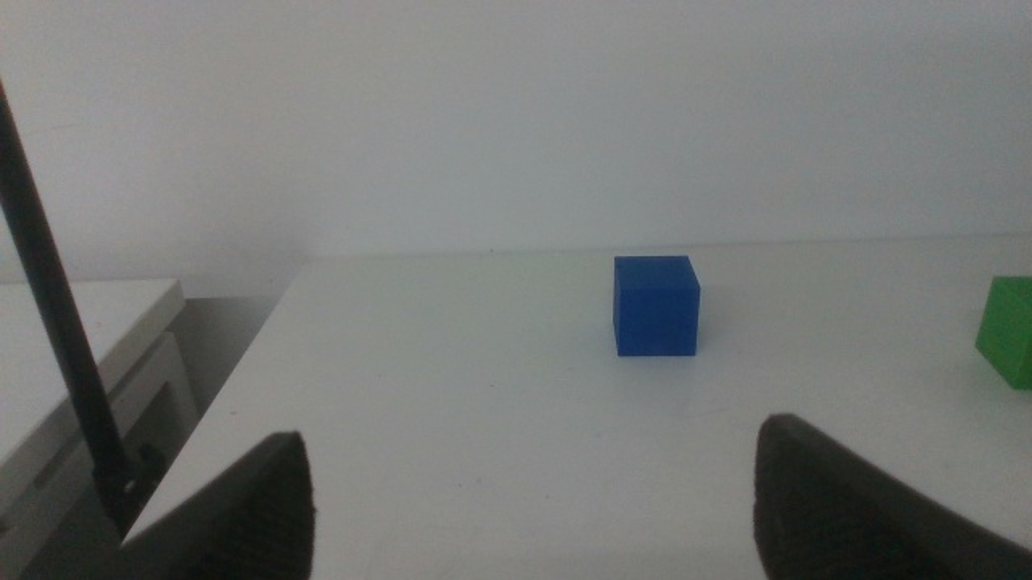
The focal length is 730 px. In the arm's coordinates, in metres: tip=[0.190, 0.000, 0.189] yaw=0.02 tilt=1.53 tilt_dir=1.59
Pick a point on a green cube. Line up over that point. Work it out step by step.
Green cube: at (1007, 329)
Going straight down, the gripper lands: below the picture
Gap right in the picture ≈ 0.281 m
Gap up in the picture ≈ 0.283 m
Picture right, in the arm's axes = (cos(yaw), sin(yaw)) = (cos(0.02), sin(0.02)) = (1.000, 0.020)
Picture up, in the arm's axes = (-sin(yaw), cos(yaw)) = (-0.020, 1.000)
Move = gap right × picture right + gap up × picture up = 0.281 × (1.000, 0.020) + 0.283 × (-0.020, 1.000) = (0.275, 0.289) m
Target = tip + move = (0.190, 0.000) + (0.275, 0.289) = (0.465, 0.289) m
Length of the move = √(0.275² + 0.289²) = 0.399 m
Already lined up (within 0.02 m)? 0.399 ≥ 0.02, so no
